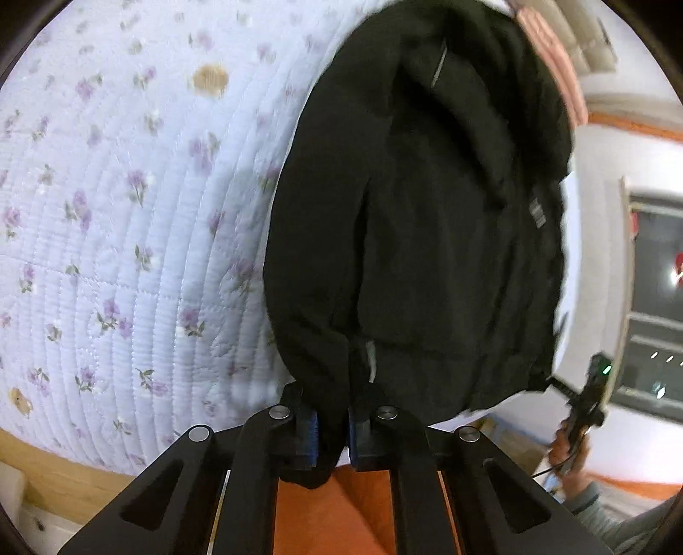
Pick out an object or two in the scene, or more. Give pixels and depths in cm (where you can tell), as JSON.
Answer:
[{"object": "large black jacket", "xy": [427, 214], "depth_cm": 16.5}, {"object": "dark window", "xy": [658, 299]}, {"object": "quilted floral bedspread", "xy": [128, 214], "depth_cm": 9.2}]

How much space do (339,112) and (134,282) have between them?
134 mm

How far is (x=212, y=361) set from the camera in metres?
0.126

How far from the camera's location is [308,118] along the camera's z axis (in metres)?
0.112

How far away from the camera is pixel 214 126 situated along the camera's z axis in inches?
4.20

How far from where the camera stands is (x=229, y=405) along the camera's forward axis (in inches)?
5.28

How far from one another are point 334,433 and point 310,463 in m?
0.024

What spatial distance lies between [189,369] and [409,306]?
0.140 m

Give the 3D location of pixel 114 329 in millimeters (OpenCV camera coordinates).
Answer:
(-111, 20, 94)

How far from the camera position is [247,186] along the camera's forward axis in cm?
12.3

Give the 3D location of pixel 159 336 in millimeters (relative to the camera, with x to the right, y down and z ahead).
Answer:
(-90, 24, 109)

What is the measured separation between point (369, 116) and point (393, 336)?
0.135 meters

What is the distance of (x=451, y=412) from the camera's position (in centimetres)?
23.7

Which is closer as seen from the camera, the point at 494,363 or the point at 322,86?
the point at 322,86

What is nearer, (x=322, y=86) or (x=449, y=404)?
(x=322, y=86)

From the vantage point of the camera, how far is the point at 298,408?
0.282 feet

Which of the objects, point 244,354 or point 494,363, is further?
point 494,363

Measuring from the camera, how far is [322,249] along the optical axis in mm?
112
